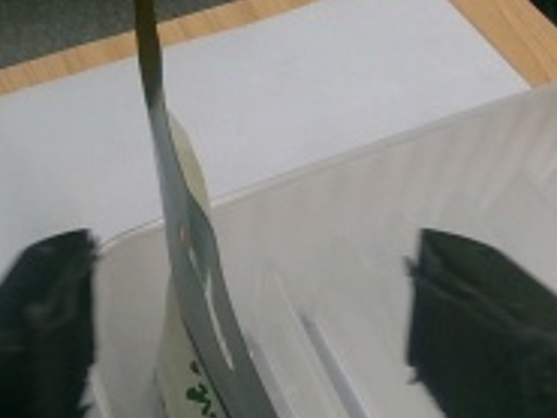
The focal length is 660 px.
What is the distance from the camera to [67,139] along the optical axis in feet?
1.06

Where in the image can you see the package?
(203, 335)

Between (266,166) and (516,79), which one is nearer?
(266,166)

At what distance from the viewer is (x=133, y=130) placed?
1.081 ft

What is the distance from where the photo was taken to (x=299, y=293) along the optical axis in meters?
0.25

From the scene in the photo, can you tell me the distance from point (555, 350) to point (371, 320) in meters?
0.20

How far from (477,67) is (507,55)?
0.140ft

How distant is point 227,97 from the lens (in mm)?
351

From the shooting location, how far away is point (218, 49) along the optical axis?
37.1cm

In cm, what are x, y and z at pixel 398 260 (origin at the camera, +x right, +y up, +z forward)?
(4.7, -2.1, 26.7)

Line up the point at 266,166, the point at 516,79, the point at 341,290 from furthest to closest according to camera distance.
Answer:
the point at 516,79 > the point at 266,166 > the point at 341,290

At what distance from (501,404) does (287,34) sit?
1.084 ft

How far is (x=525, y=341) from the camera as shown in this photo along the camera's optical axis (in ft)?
0.24

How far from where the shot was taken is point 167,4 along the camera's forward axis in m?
1.27

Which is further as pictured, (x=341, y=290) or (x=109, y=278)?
(x=341, y=290)

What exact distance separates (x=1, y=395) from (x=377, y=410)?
200 mm

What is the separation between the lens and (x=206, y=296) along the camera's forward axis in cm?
9.4

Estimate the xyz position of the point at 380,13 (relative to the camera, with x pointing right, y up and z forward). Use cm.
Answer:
(5.8, 11.4, 40.0)
